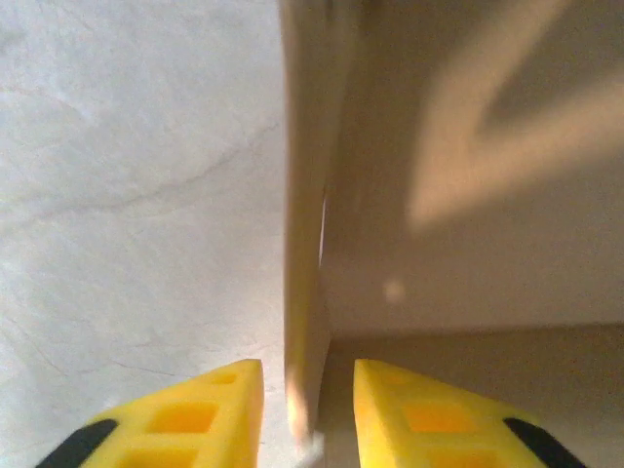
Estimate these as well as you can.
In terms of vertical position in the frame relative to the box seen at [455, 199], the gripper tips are further down.
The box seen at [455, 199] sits 6 in from the gripper's fingertips.
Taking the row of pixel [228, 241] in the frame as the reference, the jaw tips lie below it.
